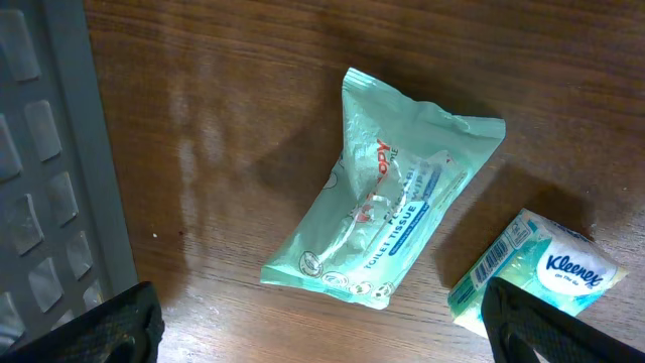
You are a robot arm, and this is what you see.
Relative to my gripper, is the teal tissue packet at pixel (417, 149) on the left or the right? right
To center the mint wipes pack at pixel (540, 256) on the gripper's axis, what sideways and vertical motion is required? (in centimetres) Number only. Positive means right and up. [10.8, -3.1]
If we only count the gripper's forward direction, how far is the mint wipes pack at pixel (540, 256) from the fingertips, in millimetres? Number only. 57
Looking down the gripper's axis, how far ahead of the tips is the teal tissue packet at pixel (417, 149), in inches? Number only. 2.6
